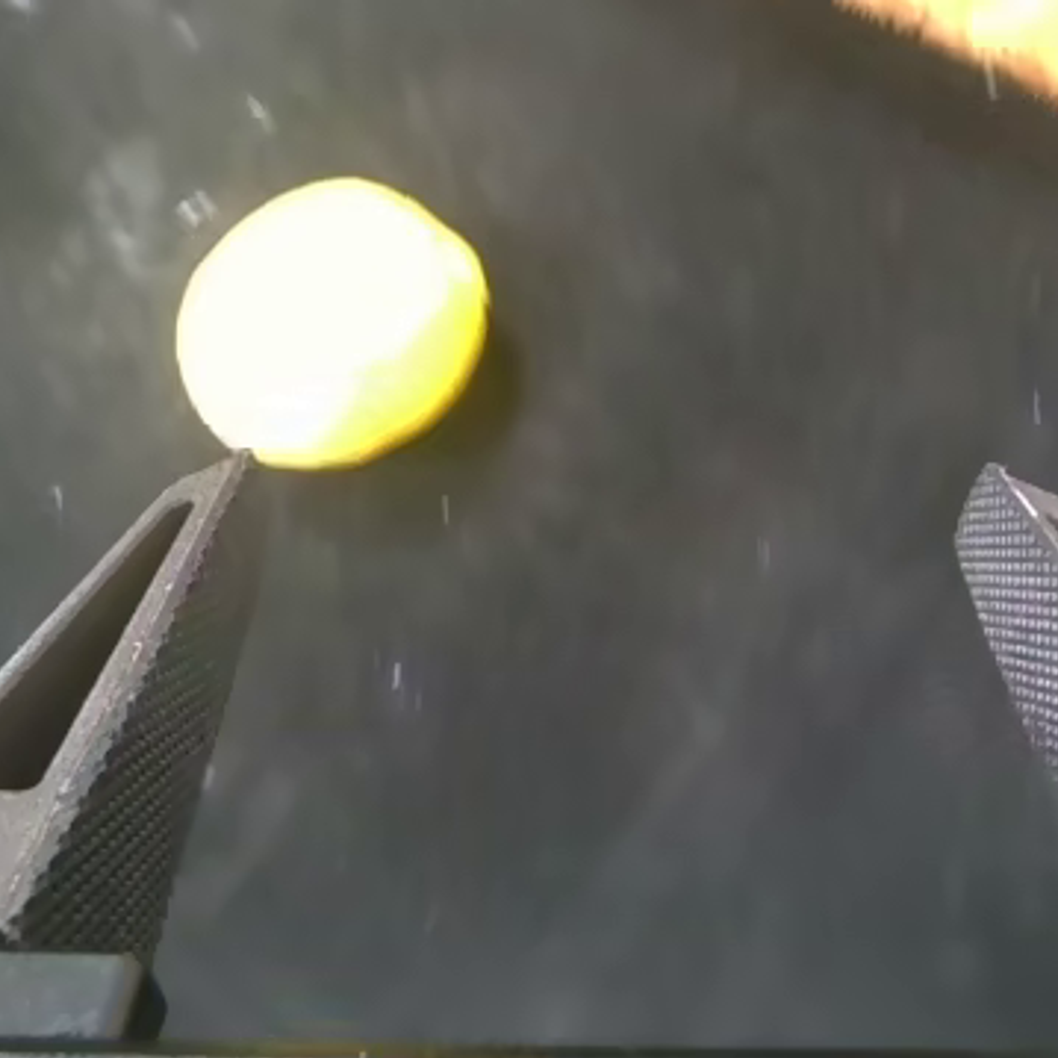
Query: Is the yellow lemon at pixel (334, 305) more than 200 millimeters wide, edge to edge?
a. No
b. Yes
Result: a
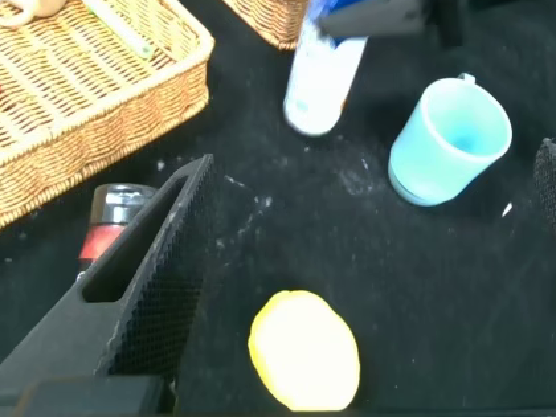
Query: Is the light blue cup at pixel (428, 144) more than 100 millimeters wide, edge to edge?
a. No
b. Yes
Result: a
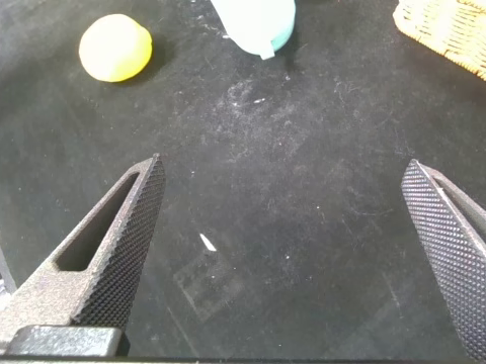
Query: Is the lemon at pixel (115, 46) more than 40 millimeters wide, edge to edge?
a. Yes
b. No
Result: a
